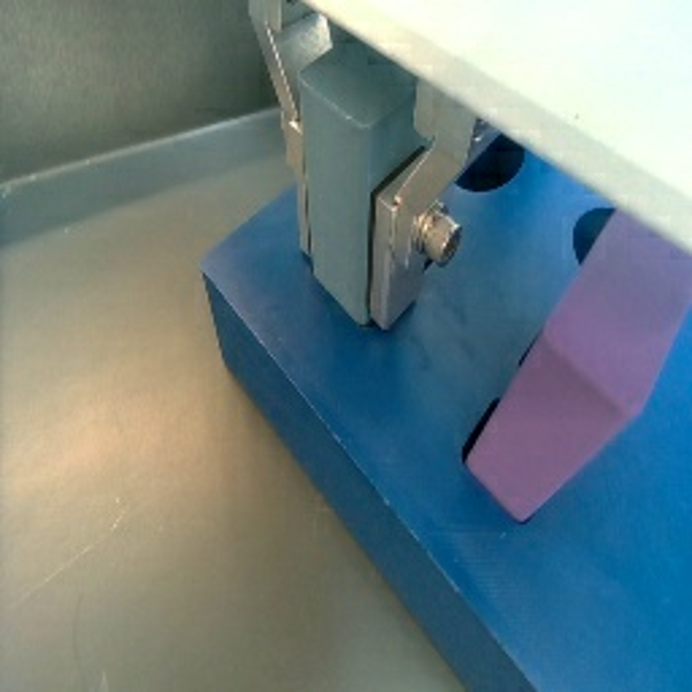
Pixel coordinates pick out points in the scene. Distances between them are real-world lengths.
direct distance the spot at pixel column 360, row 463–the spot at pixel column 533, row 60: 0.092 m.
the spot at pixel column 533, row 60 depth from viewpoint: 0.062 m.
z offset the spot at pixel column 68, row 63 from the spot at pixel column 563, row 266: 0.057 m.
